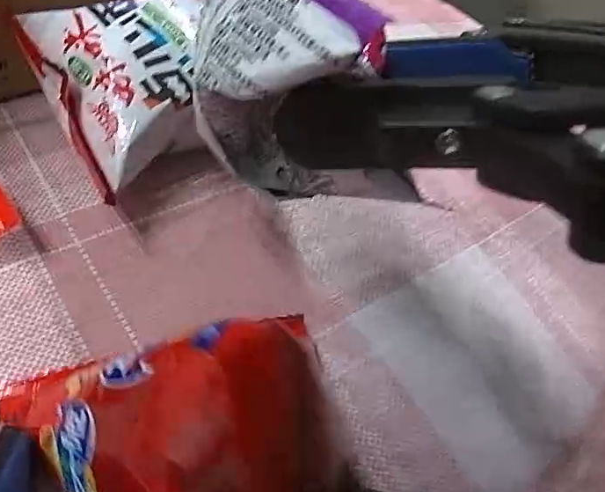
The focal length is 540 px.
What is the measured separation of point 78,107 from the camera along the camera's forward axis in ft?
0.538

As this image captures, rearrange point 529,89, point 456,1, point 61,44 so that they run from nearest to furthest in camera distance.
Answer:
point 529,89 → point 61,44 → point 456,1

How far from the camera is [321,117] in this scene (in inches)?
4.64

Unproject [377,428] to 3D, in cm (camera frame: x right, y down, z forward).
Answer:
(2.5, 5.4, 15.8)

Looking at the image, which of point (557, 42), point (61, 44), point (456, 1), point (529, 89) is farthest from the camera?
point (456, 1)

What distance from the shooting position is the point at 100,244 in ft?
0.562

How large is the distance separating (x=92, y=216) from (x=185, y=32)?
0.072 meters

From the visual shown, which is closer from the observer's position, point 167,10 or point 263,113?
point 263,113

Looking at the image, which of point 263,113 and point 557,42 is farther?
point 557,42

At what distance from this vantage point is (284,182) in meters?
0.141

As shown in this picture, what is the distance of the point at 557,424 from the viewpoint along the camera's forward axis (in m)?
0.178

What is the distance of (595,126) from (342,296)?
10.9 cm

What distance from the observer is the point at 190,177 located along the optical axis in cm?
20.2

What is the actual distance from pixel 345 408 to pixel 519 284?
0.105 meters

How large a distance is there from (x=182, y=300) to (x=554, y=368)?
0.145m

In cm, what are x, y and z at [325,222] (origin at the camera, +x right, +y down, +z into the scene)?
(0.9, -0.9, 20.7)

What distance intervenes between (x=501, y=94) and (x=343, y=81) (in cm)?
3.4

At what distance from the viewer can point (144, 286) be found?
0.545ft

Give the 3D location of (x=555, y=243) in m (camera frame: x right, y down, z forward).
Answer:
(0.127, -0.004, 0.248)

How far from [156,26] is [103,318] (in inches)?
3.97

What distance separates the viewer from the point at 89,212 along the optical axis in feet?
0.585

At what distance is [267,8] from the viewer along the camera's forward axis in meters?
0.112

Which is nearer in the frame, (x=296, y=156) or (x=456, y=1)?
(x=296, y=156)
